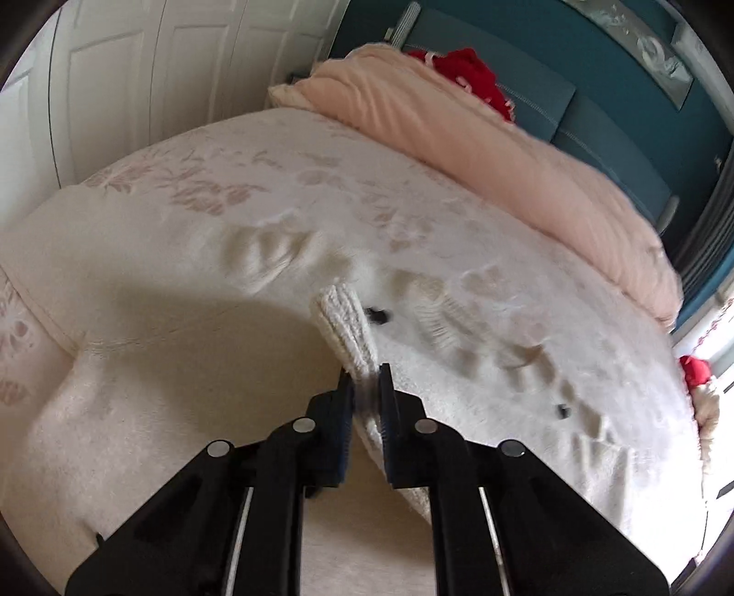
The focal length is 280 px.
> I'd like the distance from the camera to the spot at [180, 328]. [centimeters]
16.3
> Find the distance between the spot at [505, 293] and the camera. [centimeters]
33.1
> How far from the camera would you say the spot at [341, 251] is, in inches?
10.6
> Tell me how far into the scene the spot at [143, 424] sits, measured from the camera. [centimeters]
11.6
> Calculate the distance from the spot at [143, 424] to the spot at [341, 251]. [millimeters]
223
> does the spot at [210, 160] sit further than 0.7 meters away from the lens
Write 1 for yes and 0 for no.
0
